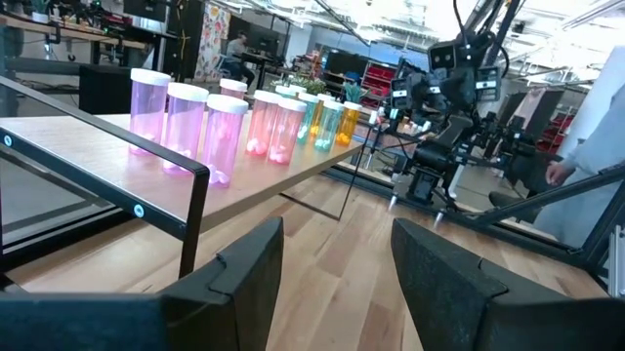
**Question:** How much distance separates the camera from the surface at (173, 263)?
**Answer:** about 35.9 centimeters

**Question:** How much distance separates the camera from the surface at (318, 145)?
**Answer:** about 41.5 centimeters

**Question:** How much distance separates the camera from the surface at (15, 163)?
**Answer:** about 215.1 centimeters

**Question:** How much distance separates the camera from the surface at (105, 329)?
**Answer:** about 3.4 centimeters

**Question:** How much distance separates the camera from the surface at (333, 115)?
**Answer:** about 39.7 centimeters

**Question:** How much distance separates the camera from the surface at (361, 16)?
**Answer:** about 414.8 centimeters

